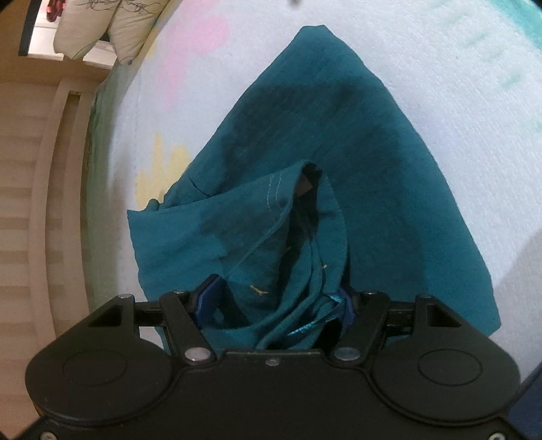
Given the spot at [445, 320] and the spot at [83, 237], the farther one from the lens is the spot at [83, 237].
The z-distance from the camera to the spot at [85, 342] is 49 mm.
The camera's distance to the spot at [109, 183] is greater than its distance to the spot at [243, 13] by 380 mm.
Of the spot at [203, 53] and the spot at [145, 25], nearest the camera position is the spot at [203, 53].
Going straight from the spot at [145, 25] to the spot at [243, 13] covers 447 mm.
